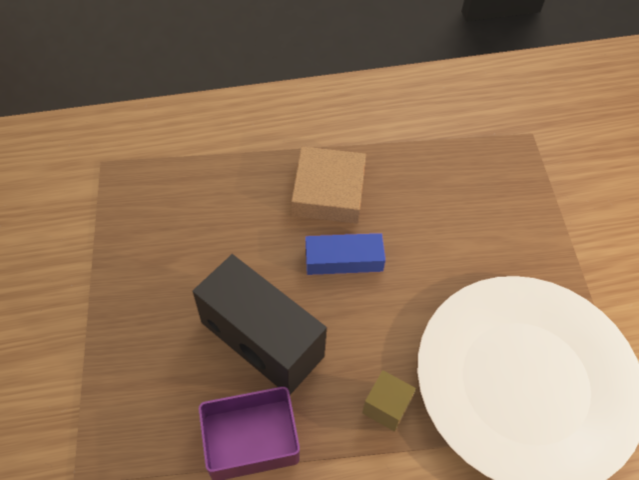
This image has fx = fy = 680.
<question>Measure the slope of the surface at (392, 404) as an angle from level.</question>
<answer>~0°</answer>
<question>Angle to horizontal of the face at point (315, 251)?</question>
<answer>~0°</answer>
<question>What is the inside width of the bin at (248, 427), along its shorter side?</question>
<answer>~6 centimetres</answer>
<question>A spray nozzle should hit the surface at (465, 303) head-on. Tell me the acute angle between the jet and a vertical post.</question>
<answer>~20°</answer>
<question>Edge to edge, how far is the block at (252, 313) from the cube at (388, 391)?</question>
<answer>~6 centimetres</answer>
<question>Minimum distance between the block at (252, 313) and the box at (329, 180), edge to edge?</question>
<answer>~11 centimetres</answer>
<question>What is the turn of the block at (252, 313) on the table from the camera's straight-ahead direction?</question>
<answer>~52°</answer>
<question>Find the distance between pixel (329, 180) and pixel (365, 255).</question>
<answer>~11 centimetres</answer>
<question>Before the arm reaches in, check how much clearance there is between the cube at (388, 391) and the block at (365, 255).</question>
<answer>~13 centimetres</answer>
